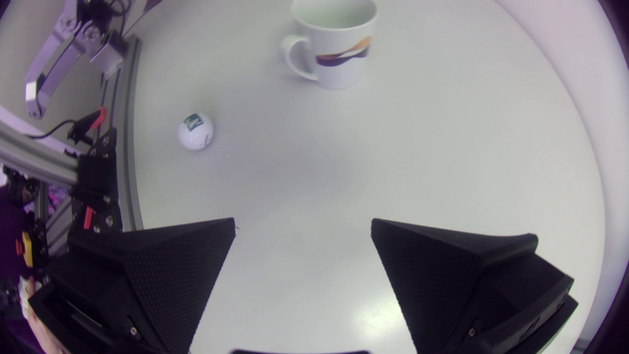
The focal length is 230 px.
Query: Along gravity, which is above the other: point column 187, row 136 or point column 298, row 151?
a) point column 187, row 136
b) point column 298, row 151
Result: a
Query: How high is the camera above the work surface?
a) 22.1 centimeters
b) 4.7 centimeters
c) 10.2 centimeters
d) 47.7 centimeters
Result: a
